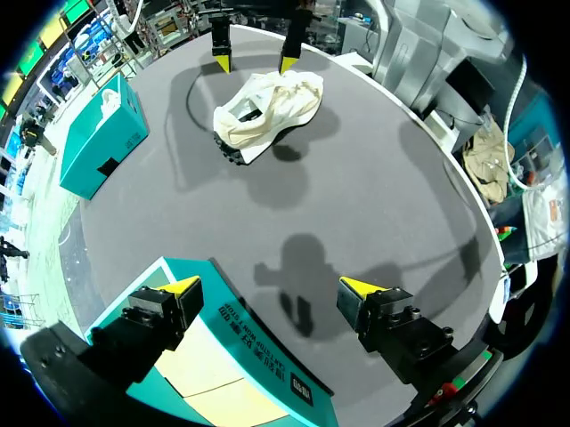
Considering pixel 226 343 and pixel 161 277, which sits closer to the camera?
pixel 226 343

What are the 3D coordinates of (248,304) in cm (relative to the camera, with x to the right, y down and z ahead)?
(-5.1, 15.5, 29.0)

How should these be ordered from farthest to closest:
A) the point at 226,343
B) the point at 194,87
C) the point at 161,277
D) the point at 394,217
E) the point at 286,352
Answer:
the point at 194,87, the point at 394,217, the point at 286,352, the point at 161,277, the point at 226,343

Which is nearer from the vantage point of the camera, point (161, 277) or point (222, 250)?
point (161, 277)

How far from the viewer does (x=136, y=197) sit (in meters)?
0.35

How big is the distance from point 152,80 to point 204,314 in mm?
859

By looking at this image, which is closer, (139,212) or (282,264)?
(282,264)

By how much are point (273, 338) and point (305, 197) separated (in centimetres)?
25.7

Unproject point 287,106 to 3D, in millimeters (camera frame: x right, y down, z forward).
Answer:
(15, -199, 311)

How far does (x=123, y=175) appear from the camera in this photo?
374 mm

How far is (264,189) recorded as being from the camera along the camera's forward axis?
342mm

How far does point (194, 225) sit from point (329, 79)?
0.51 metres

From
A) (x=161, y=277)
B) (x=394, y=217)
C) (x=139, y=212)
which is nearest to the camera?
(x=161, y=277)

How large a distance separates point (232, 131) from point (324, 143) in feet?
0.61

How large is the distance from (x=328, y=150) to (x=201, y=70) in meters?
0.53

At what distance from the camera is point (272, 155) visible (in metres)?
0.36

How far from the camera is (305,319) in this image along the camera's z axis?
11.00 inches

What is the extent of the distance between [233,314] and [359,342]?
0.757ft

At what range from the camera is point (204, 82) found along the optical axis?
1.468 ft

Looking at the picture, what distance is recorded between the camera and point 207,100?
420mm

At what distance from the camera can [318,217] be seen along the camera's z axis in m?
0.32

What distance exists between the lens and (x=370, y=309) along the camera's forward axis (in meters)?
0.07

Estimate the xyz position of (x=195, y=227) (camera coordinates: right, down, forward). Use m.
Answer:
(-0.157, 0.027, 0.329)
